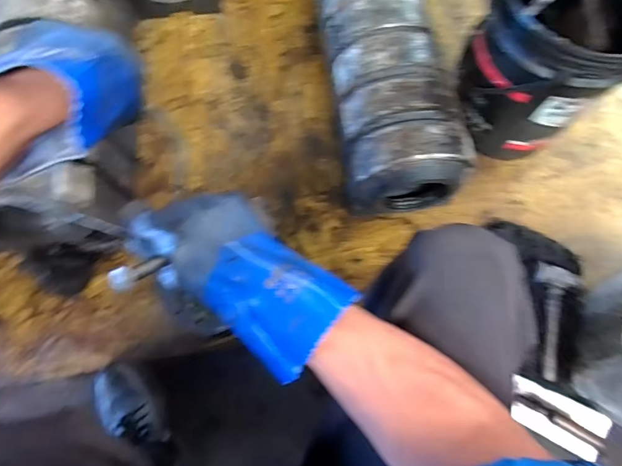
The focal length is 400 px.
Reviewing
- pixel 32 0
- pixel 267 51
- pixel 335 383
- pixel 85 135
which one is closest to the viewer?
pixel 85 135

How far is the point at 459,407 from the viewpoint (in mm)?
291

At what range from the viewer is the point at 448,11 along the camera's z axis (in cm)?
109.5

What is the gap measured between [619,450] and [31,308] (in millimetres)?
1224

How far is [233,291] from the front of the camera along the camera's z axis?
0.345 meters

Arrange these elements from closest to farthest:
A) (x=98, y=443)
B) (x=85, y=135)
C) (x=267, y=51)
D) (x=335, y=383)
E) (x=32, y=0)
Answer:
(x=85, y=135), (x=335, y=383), (x=98, y=443), (x=32, y=0), (x=267, y=51)

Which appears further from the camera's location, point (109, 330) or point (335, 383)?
point (109, 330)

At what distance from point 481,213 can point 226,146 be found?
2.059 feet

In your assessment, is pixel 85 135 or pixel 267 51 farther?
pixel 267 51

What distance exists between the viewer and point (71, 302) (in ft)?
2.862

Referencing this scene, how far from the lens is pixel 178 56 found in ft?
3.454

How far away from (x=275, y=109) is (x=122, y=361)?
2.143 feet

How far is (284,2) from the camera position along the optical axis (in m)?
1.093

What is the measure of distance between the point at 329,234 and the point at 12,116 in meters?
0.685

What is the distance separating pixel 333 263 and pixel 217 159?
382mm

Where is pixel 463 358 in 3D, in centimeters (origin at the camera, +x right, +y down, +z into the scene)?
(13.6, 11.1, 35.0)

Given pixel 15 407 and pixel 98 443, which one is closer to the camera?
pixel 98 443

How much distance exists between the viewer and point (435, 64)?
76.7cm

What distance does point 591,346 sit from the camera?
2.362 ft

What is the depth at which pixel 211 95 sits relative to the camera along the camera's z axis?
1.007 meters

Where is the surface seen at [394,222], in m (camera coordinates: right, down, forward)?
(0.194, -0.026, 0.903)

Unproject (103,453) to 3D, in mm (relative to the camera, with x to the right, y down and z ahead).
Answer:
(-299, 318, 608)

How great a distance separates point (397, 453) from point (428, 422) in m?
0.041
